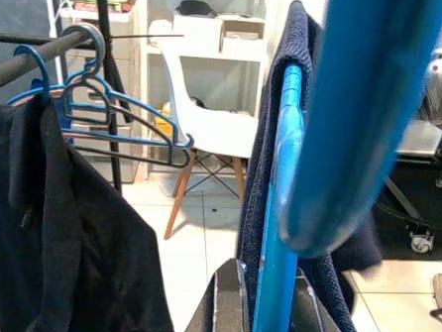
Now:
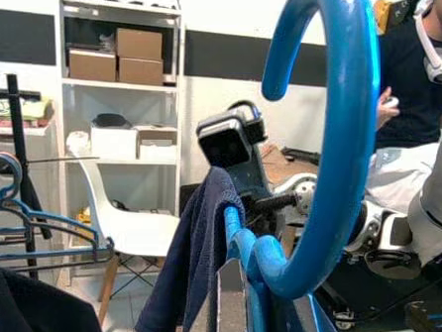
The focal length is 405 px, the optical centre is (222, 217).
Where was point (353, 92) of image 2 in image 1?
moved
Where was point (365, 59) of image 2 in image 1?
moved
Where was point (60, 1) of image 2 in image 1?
out of view
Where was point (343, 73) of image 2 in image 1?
moved
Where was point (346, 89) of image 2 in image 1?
moved
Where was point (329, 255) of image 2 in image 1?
on the gripper
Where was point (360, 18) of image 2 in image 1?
moved
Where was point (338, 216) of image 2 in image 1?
on the gripper
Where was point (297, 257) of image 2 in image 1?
on the gripper
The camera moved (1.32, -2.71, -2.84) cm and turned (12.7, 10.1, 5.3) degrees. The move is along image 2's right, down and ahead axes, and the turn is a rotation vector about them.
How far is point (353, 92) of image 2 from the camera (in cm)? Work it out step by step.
Same point in image 1: it moved, so can't triangulate
Estimated depth: about 5.5 cm
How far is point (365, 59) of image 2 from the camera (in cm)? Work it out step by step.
Same point in image 1: it moved, so can't triangulate
Estimated depth: about 5.5 cm
